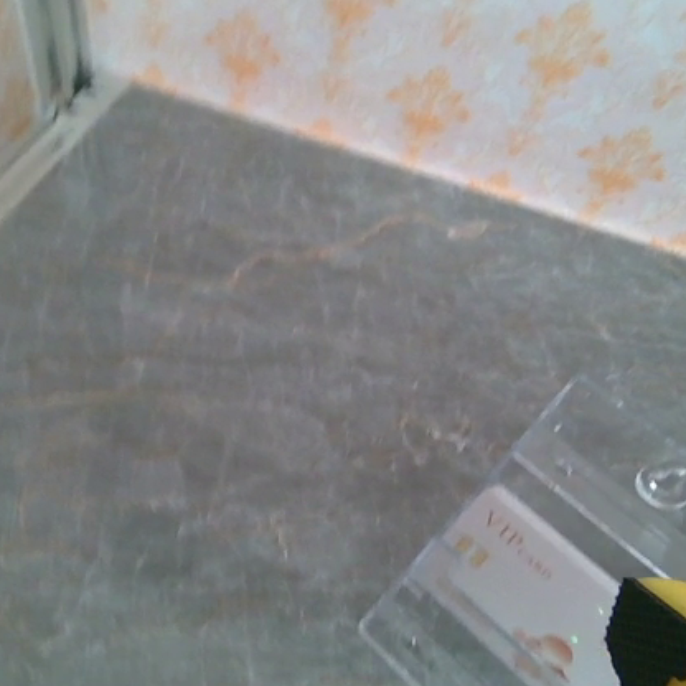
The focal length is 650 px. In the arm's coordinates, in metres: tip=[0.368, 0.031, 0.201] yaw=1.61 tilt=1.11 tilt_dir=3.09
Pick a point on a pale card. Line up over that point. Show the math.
Pale card: pixel (533, 597)
Going straight down, the gripper lands: below the image
Offset right in the image ≈ 0.113 m
Offset up in the image ≈ 0.051 m
Image right, in the arm's axes = (cos(yaw), sin(yaw)) = (cos(1.61), sin(1.61)) = (-0.039, 0.999)
Image up, in the arm's axes = (-sin(yaw), cos(yaw)) = (-0.999, -0.039)
Move = offset right × image right + offset up × image up = 0.113 × (-0.039, 0.999) + 0.051 × (-0.999, -0.039) = (-0.055, 0.111) m
New position = tip + move = (0.368, 0.031) + (-0.055, 0.111) = (0.313, 0.142) m
Length of the move = √((-0.055)² + 0.111²) = 0.124 m
Lined up already (within 0.02 m)? 0.124 ≥ 0.02, so no
